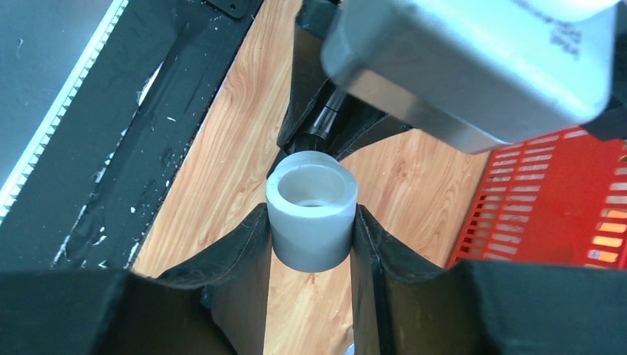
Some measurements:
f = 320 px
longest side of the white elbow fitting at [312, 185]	2 inches
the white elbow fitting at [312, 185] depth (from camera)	5 inches
